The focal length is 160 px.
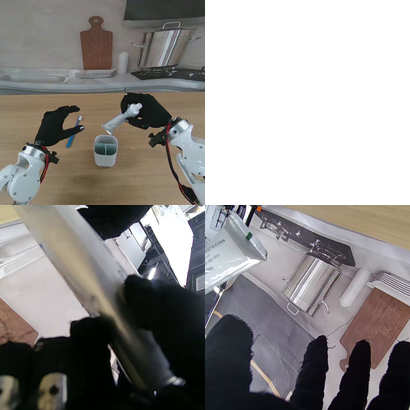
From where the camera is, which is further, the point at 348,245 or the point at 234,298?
the point at 234,298

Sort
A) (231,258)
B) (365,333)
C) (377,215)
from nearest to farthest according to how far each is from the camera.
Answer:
(231,258) < (377,215) < (365,333)

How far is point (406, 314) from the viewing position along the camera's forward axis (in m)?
0.481

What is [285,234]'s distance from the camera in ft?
2.771

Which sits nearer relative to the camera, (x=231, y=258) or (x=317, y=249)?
(x=231, y=258)

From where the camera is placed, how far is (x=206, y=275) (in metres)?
0.179

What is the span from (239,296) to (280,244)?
0.352 metres

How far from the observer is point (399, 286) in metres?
0.483

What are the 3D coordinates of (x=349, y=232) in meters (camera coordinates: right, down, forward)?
(0.165, -0.290, 0.625)

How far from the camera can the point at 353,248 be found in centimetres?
61.6

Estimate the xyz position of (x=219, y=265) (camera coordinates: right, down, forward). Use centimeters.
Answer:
(-8.3, -4.1, 17.8)

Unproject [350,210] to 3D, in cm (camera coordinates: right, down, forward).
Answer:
(12.5, -28.1, 46.7)

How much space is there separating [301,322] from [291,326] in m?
0.051

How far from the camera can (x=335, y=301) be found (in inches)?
26.57

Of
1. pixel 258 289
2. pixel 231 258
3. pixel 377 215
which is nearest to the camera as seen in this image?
pixel 231 258

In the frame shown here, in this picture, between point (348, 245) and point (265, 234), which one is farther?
point (265, 234)

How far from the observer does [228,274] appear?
181 mm

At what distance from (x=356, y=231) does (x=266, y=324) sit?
0.568 meters

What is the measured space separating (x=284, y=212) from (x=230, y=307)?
564mm

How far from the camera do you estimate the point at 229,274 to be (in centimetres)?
18.1

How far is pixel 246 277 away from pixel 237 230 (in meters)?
0.818

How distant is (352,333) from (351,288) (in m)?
0.168

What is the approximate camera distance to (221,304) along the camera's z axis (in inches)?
40.01
